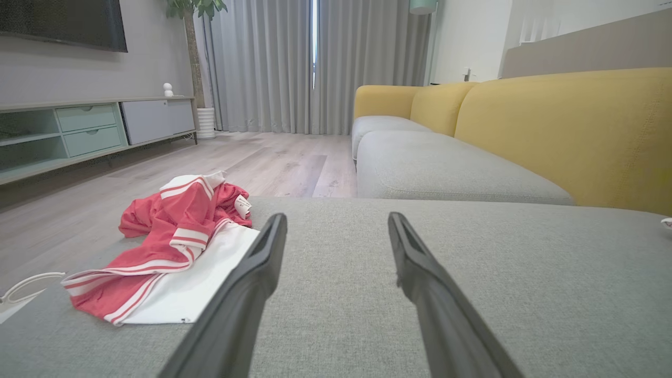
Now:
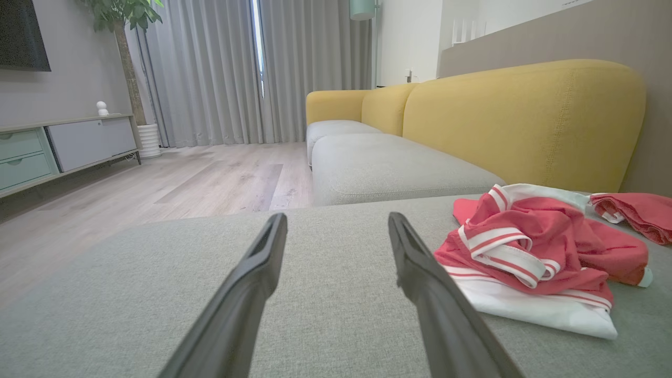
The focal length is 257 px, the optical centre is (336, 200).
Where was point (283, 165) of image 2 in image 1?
[327, 157]
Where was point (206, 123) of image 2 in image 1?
[257, 110]
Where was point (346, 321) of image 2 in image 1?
[408, 307]
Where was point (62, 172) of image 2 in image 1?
[130, 145]
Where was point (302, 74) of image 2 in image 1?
[353, 67]
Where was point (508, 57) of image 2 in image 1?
[585, 60]
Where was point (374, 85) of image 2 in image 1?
[427, 82]
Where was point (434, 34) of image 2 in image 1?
[501, 32]
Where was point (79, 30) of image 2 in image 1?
[153, 15]
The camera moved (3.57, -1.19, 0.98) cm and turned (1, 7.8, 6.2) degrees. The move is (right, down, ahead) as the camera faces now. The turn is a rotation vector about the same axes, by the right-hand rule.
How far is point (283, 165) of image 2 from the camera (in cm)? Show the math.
Same point in image 1: (327, 157)
Lens distortion: small
Without the rotation = (327, 157) rotated by (-1, -7.8, -6.2) degrees = (287, 164)
Disparity in x = 287 - 283 = 4 px, too small to triangulate
Depth ≈ 237.5 cm
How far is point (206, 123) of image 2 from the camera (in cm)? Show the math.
Same point in image 1: (257, 110)
Lens distortion: small
Without the rotation = (257, 110) rotated by (-1, -7.8, -6.2) degrees = (208, 122)
Disparity in x = 208 - 206 = 2 px, too small to triangulate
Depth ≈ 350.1 cm
